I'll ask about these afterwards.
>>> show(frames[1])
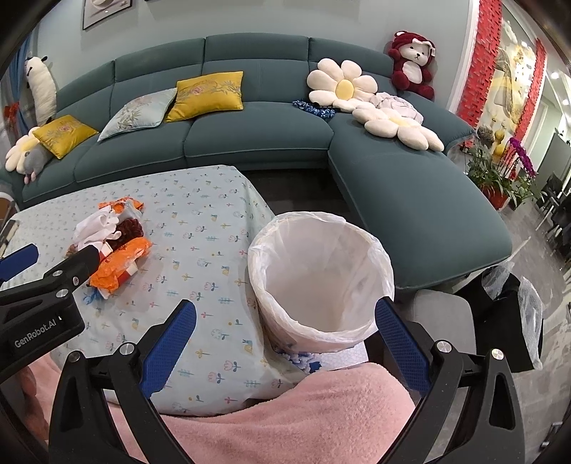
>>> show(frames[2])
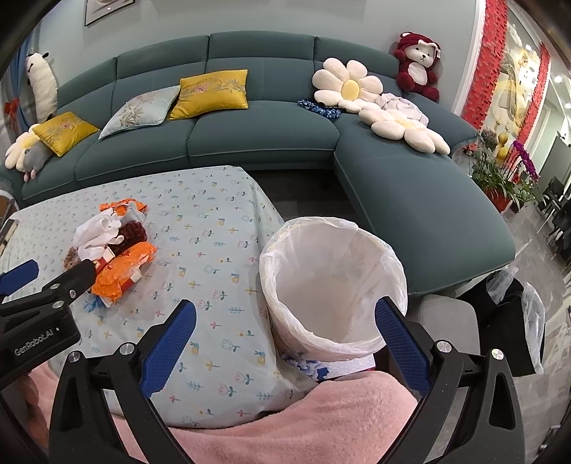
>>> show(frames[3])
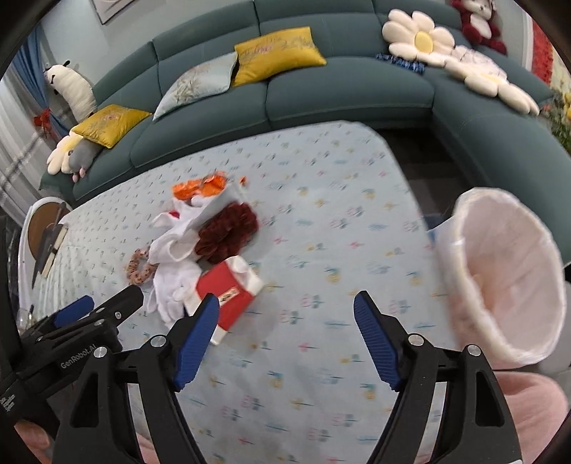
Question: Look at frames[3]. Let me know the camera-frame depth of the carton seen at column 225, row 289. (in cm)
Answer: 23.5

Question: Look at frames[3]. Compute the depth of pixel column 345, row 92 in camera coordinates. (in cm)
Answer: 65.2

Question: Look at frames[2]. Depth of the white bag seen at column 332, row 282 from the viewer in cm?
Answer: 51.5

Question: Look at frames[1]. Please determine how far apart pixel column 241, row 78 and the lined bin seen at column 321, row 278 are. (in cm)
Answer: 125.3

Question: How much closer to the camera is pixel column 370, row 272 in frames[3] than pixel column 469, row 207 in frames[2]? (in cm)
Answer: 39.2

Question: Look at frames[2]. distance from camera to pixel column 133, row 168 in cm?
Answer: 80.6

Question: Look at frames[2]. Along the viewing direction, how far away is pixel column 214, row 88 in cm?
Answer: 90.6

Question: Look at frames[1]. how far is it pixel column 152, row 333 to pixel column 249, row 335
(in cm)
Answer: 24.6

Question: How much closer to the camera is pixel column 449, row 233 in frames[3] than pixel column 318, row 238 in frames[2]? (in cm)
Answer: 23.6

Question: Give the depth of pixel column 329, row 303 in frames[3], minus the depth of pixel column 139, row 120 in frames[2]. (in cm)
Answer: -58.0

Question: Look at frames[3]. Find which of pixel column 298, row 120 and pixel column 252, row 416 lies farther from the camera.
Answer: pixel column 298, row 120

